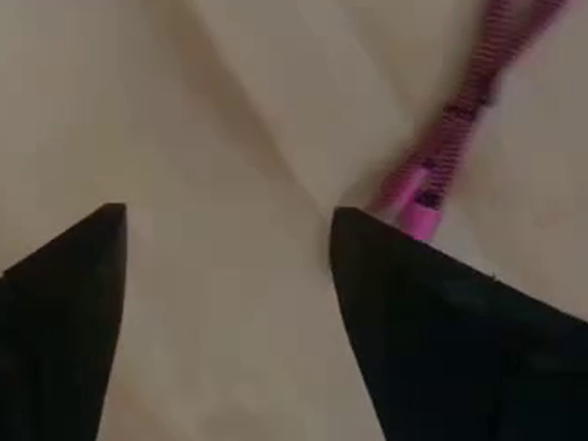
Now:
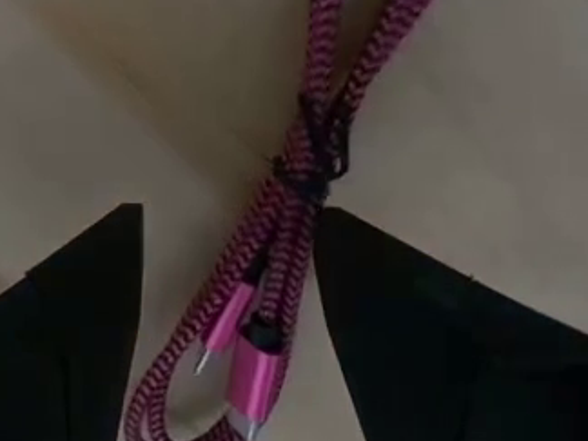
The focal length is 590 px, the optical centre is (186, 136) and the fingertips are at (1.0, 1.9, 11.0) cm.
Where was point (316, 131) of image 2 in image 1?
[481, 82]
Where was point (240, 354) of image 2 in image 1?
[413, 211]
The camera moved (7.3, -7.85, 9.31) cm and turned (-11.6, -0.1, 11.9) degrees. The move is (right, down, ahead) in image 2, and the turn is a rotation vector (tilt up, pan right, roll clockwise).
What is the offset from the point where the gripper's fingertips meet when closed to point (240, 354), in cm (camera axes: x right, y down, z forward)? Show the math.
Same point in image 1: (413, 211)
Lens distortion: small
Corrected for the turn = (413, 211) rotated by (11.6, 0.1, -11.9) degrees = (413, 43)
Parallax in y = 43 - 354 = -311 px
Pixels from centre = 43 - 136 = -93 px
Depth = (focal length · move down - pixels from centre · move ahead) / parallax = (590 · (-7.85) - (-93) · 9.31) / (-311) = (-4631.5 - (-865.83)) / (-311) = -3765.67 / (-311) = 12.1 cm
Right of the camera = (x - centre x) · depth / focal length = (240 - 186) · 12.1 / 590 = 1.1 cm
Down from the camera = (y - centre y) · depth / focal length = (354 - 136) · 12.1 / 590 = 4.5 cm
Offset = (right, down, depth) - fingertips = (1.1, 4.5, 12.1) - (1.0, 1.9, 11.0) = (0.1, 2.6, 1.1) cm
Between the fingers? no
